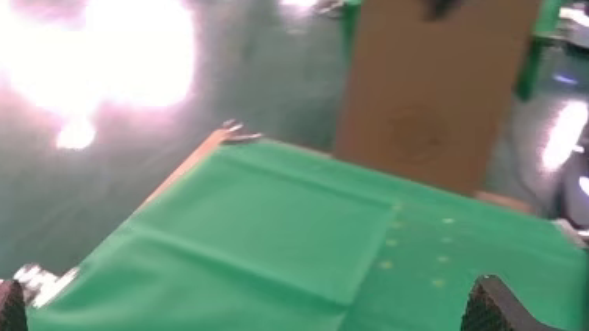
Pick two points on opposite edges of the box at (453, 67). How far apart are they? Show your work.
Real size ≈ 36.7 cm
Opposite edges: (355, 40), (514, 85)
Apparent size = √((514 - 355)² + (85 - 40)²) = 165 px
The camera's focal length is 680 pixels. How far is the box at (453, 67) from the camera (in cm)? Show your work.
Depth = focal length × real size / apparent size = 680 × 36.7 / 165 = 151.2 cm
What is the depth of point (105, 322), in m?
0.77
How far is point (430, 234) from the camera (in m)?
0.96
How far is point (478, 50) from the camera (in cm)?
147.9
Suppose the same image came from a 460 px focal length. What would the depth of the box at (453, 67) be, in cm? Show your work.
Depth = focal length × real size / apparent size = 460 × 36.7 / 165 = 102.3 cm
